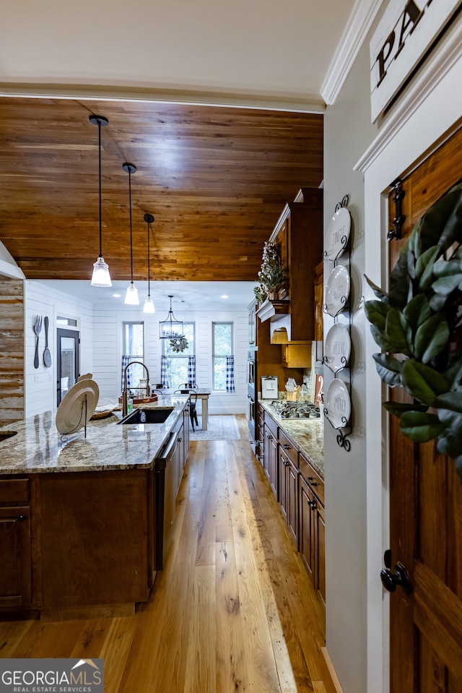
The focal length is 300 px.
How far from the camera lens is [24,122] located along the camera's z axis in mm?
2316

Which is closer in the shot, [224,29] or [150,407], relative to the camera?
[224,29]

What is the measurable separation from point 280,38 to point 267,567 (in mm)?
3006

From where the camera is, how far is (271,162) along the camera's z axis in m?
2.73

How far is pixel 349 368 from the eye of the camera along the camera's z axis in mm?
1238

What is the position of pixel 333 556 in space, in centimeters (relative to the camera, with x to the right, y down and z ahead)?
(48, 98, 139)

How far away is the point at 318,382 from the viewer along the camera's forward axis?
3.34 m

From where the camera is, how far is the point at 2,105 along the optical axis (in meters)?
2.16

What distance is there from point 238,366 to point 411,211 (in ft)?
22.5

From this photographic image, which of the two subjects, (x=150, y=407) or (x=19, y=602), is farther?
(x=150, y=407)

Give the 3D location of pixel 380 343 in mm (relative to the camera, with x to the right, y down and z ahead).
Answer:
(387, -7, 771)

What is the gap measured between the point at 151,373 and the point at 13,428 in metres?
5.05

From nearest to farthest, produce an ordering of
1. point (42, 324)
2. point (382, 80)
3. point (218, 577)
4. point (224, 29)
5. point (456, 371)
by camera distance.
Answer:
point (456, 371), point (382, 80), point (224, 29), point (218, 577), point (42, 324)

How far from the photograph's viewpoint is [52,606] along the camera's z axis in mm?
1725

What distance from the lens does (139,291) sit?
19.2ft

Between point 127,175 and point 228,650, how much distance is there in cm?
371

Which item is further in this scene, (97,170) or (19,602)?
(97,170)

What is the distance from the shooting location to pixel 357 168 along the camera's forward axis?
3.64 ft

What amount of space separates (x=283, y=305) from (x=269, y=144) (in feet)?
4.47

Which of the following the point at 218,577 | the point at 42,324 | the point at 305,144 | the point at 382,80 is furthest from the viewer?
the point at 42,324

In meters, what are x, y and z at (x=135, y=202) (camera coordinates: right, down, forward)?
(-1.07, -1.61, 3.32)

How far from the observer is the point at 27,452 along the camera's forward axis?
6.30 feet

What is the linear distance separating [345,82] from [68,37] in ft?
3.69
